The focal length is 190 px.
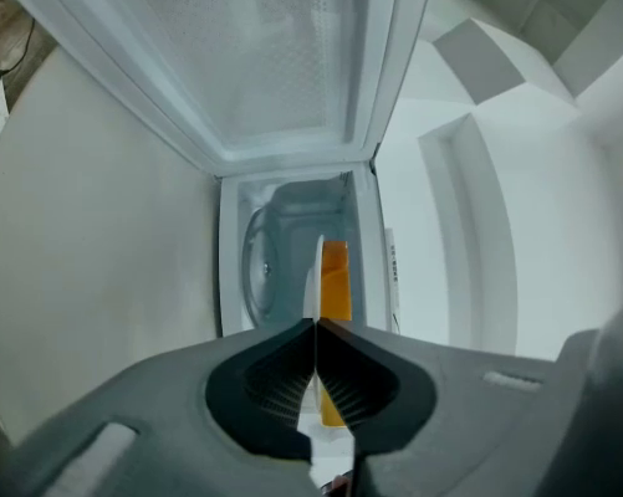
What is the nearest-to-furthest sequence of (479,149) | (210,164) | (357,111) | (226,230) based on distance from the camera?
(357,111) < (210,164) < (226,230) < (479,149)

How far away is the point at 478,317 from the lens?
527mm

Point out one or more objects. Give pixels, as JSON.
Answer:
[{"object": "plate", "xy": [311, 277]}]

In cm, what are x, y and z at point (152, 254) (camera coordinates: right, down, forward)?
(-16.8, 0.9, 16.7)

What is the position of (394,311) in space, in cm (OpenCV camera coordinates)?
(11.5, 9.0, 24.5)

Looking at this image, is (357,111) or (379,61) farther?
(357,111)

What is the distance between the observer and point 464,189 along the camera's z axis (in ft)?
1.86

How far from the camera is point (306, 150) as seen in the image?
21.7 cm

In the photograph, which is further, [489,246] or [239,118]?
[489,246]

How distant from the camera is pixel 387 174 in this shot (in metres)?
0.60

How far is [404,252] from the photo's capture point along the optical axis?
574 mm

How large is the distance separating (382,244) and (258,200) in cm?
23.5

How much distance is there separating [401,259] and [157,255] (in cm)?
60.8

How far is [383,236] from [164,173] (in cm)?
28.7

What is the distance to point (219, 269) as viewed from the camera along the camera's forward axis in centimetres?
26.4

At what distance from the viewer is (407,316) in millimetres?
557

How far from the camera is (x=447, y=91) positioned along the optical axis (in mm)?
410

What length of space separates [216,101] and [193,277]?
211mm
